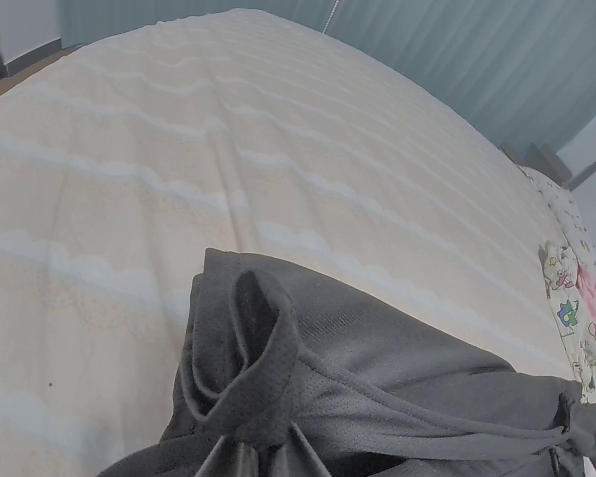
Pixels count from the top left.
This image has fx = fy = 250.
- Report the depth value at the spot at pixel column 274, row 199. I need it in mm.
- 184mm
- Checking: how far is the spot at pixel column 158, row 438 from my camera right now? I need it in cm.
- 7.2cm
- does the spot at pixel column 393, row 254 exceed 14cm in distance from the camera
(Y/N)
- Y
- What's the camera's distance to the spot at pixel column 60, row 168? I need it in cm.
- 13.3cm
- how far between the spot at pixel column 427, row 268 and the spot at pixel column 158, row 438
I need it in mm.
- 234mm
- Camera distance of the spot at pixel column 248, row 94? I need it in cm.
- 27.8cm
